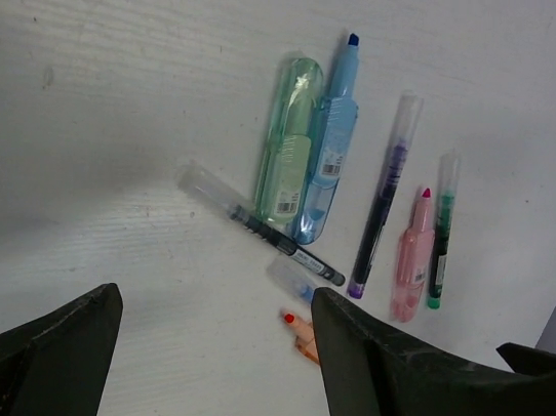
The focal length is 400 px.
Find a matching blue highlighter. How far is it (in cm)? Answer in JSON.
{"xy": [338, 113], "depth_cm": 21.5}
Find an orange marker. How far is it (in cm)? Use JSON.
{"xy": [302, 328], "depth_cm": 27.8}
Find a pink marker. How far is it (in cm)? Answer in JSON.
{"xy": [415, 246], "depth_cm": 29.8}
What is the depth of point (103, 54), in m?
0.16
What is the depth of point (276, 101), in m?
0.21
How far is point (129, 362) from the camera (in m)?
0.23
